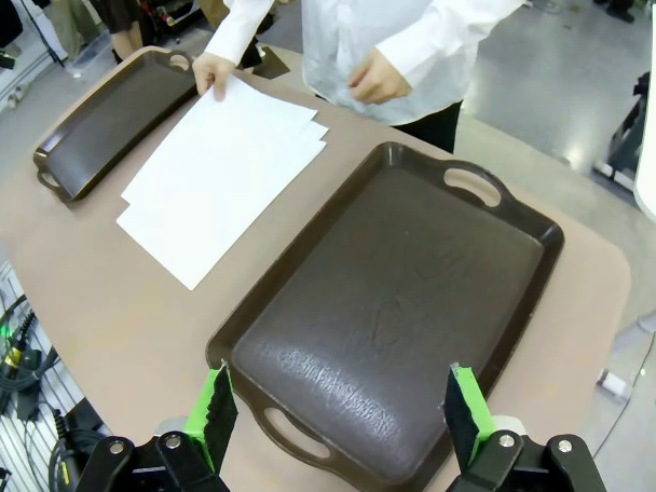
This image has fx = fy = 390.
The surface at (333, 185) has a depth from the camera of 54 cm.
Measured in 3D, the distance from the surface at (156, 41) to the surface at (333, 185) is 285 cm.
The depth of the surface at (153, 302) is 49 cm.
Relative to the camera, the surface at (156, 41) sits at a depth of 255 cm.
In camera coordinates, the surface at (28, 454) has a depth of 53 cm.
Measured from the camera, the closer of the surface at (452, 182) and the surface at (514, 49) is the surface at (452, 182).
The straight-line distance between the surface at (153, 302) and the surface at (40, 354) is 41 cm.
